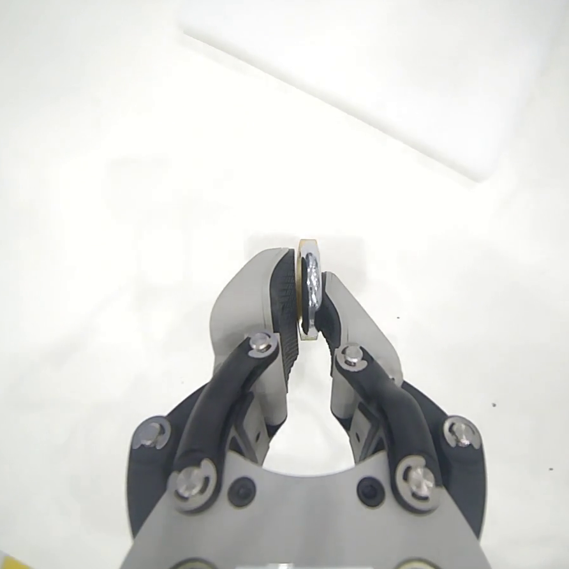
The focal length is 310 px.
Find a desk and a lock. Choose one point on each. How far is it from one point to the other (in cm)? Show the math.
Desk: pixel (77, 168), depth ≈ 16.5 cm
Lock: pixel (307, 288), depth ≈ 10.1 cm
Gap across the image ≈ 14.7 cm
Depth gap = 16.5 − 10.1 = 6.4 cm
Straight-line distance = √(gap across the image² + depth gap²) = √(14.7² + 6.4²) = 16.0 cm
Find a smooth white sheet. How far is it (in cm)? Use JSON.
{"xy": [400, 58], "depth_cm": 17.4}
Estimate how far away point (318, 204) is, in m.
0.176
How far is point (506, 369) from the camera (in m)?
0.190
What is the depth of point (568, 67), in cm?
18.3
